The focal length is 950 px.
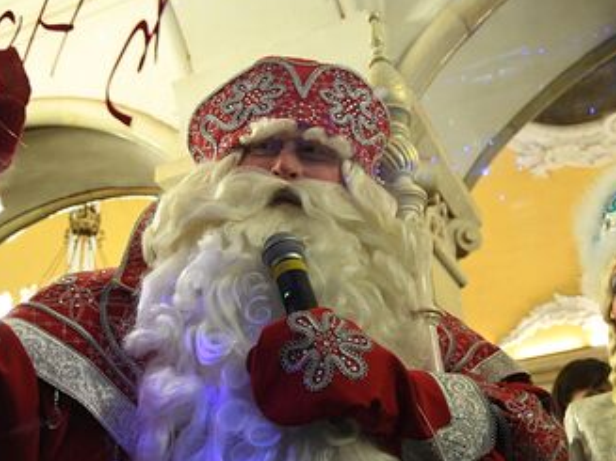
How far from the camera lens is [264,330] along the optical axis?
1.03 metres

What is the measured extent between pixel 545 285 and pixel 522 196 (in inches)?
10.6

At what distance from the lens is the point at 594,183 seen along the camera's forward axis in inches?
45.8

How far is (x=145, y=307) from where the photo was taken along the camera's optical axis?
1216 millimetres

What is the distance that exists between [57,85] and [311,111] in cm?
107

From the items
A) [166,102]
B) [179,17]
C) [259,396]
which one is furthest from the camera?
[166,102]

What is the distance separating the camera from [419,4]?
188 centimetres

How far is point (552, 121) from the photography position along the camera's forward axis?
1528mm

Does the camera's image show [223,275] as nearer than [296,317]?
No

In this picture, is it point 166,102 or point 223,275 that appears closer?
point 223,275

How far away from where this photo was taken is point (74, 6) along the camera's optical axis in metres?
1.75

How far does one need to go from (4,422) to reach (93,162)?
6.06 ft

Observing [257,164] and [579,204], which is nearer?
[579,204]

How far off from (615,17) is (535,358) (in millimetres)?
513

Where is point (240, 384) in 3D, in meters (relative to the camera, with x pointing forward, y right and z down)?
(1.10, -0.08, 0.18)

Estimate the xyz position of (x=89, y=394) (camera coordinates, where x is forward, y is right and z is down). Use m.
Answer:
(1.13, -0.25, 0.19)

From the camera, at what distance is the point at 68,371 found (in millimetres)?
1136

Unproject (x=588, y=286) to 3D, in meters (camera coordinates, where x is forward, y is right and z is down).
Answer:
(1.08, 0.33, 0.07)

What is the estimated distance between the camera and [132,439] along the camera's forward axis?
1119 mm

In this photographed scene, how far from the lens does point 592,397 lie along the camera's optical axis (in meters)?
1.01

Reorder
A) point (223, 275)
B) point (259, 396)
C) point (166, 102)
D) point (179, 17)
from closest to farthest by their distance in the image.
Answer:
1. point (259, 396)
2. point (223, 275)
3. point (179, 17)
4. point (166, 102)

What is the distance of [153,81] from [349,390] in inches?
62.5

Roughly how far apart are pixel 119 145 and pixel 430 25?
121 centimetres
